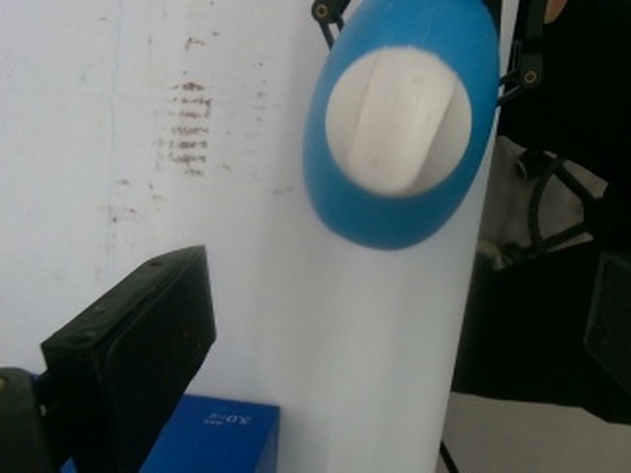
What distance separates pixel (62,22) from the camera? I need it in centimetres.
About 34.5 centimetres.

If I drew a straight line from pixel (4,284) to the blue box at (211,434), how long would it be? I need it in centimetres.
About 21.3 centimetres.

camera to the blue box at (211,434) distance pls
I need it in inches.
About 12.9 inches.

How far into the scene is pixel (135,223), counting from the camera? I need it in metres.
About 0.359 metres.

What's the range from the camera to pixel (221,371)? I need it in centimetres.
About 37.4 centimetres.

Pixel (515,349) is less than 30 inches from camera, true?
Yes.

